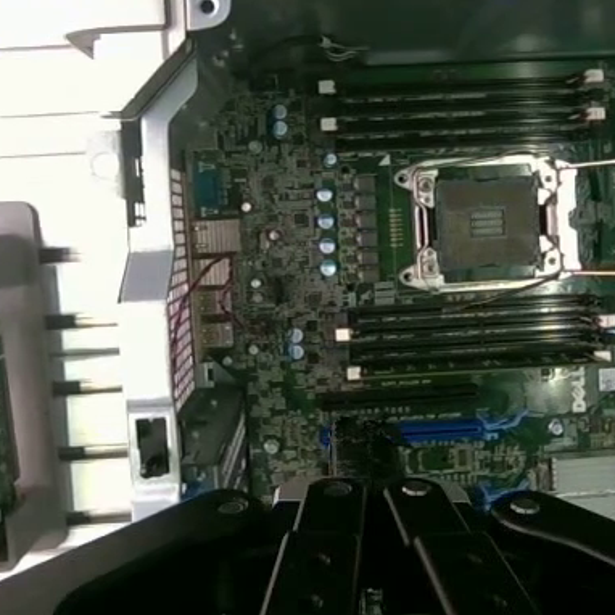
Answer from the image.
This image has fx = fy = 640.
**If this photo were cut into a left photo and a right photo, which one, left or right, would the square processor socket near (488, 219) mostly be missing from?**
left

**If air were blown at the square processor socket from the outside inward toward the photo's middle, which way would the square processor socket be pushed, left or right?**
left

